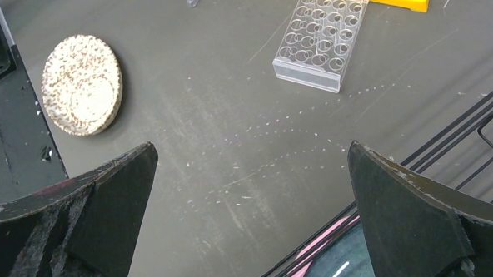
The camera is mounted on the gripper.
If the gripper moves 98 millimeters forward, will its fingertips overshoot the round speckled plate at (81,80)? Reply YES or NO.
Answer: NO
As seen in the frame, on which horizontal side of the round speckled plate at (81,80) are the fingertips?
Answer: right
